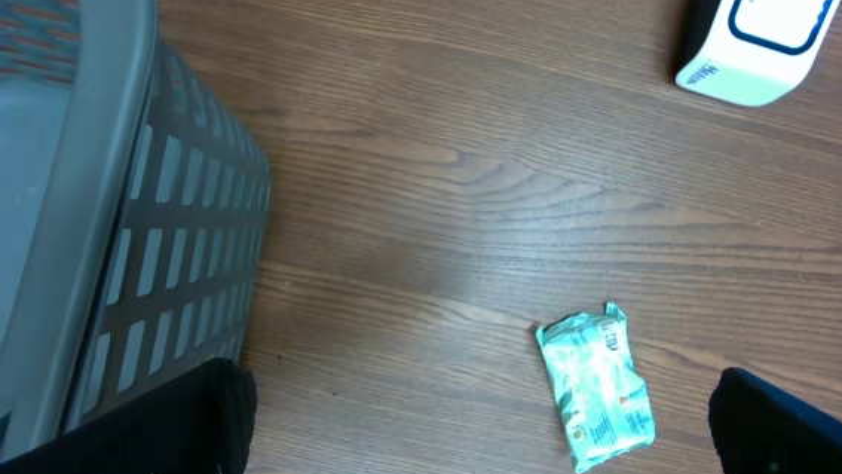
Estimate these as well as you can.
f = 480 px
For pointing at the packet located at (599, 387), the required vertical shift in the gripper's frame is down.
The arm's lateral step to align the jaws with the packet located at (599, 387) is 9.7 cm to the right.
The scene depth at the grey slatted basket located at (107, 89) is 13.3 cm.
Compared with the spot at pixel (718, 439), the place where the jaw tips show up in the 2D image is higher.
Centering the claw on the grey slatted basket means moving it 10.2 cm to the left and 4.6 cm up.
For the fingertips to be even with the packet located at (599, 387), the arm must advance 21.6 cm.
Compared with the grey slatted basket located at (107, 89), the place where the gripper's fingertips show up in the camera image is lower.
